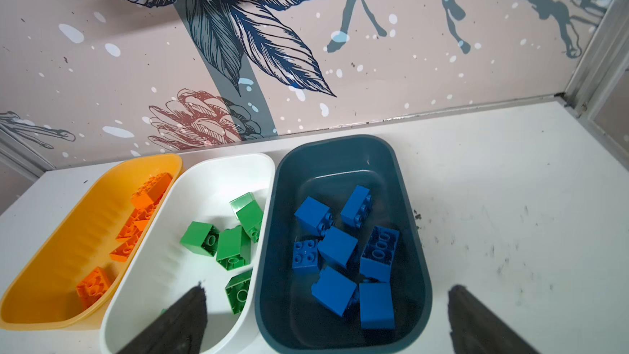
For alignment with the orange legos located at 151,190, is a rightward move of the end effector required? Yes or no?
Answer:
no
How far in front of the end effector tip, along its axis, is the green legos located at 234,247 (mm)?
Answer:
167 millimetres
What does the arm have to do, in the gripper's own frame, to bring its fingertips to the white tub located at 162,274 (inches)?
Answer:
8.4 inches left, 7.1 inches down and 6.2 inches forward
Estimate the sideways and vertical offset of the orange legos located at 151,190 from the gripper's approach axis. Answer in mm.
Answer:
284 millimetres left and 134 millimetres down
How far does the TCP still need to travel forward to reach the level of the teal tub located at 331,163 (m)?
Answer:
0.275 metres
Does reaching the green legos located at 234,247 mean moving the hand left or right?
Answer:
left
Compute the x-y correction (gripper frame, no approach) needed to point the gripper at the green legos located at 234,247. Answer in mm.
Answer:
116 millimetres left and 147 millimetres down
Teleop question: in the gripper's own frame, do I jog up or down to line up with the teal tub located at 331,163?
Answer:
down
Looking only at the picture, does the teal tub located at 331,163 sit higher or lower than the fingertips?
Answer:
higher
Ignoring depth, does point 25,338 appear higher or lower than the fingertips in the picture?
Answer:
lower
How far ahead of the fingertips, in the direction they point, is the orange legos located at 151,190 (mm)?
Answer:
272 millimetres
